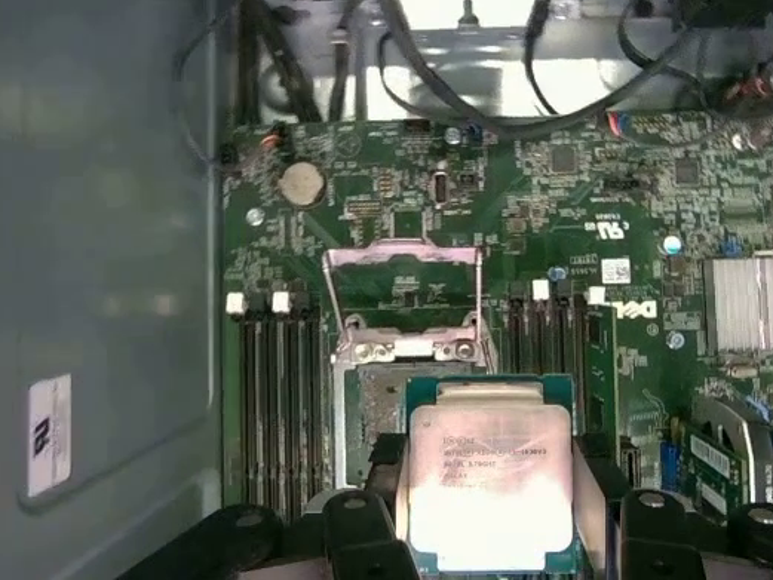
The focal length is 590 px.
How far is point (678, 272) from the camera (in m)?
0.270
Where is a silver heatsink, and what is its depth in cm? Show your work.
Location: (757, 297)
Opposite edges: (756, 259), (762, 349)
Apparent span = sqrt((762 - 756)^2 + (349 - 259)^2) = 90 px
Physical span: about 4.0 cm
Depth = focal length * physical span / apparent span = 590 * 4.0 / 90 = 26.2 cm
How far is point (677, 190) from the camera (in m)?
0.276
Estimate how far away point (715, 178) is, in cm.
27.6
